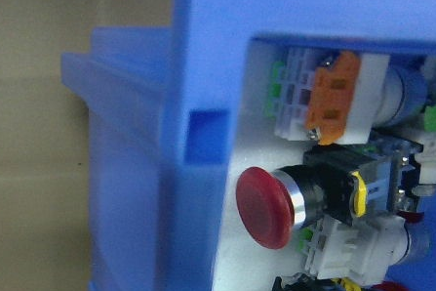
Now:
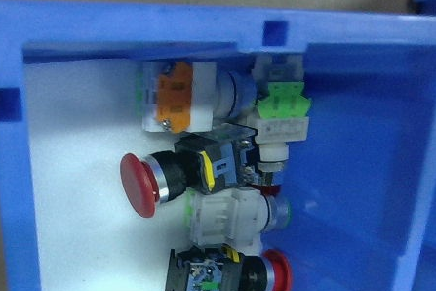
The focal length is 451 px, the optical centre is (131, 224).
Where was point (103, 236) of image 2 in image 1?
hidden
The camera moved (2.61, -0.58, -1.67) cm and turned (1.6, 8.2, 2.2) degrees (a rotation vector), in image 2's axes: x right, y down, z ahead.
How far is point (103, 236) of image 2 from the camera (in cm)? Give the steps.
In image 1: hidden, so can't triangulate
Estimated depth ≈ 30.0 cm
